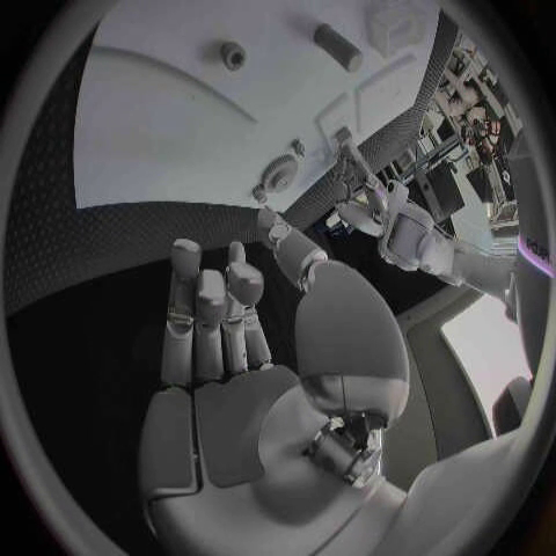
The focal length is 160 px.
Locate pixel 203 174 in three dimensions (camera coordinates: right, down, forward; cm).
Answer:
(-7.7, -9.0, 14.6)

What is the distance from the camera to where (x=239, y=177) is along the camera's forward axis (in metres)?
0.187

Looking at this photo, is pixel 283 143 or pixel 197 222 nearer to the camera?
pixel 283 143

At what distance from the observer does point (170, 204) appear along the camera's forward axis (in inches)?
6.03

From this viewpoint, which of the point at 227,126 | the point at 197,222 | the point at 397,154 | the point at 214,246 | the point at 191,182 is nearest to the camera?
the point at 227,126

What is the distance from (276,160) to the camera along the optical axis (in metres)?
0.193

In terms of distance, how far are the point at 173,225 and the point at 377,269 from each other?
274.2 centimetres

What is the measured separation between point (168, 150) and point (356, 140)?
0.317 m

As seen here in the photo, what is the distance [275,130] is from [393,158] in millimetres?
610

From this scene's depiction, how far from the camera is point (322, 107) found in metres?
0.139

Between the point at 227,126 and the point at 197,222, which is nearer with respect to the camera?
the point at 227,126

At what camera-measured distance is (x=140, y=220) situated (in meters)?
0.137

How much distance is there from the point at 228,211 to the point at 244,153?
106 millimetres

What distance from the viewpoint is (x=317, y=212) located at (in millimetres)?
611

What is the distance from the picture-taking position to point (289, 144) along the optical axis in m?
0.178

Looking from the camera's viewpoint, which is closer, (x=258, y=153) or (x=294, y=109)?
(x=294, y=109)

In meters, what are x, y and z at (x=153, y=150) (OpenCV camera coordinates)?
(-0.096, -0.082, 0.086)

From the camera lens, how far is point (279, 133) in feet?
0.504

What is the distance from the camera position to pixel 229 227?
0.303m

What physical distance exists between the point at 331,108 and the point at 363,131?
131 millimetres

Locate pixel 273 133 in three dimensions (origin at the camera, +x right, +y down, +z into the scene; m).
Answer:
(0.000, -0.132, 0.150)

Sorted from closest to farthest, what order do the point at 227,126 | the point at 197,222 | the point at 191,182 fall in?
the point at 227,126, the point at 191,182, the point at 197,222

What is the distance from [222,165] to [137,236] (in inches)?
5.15
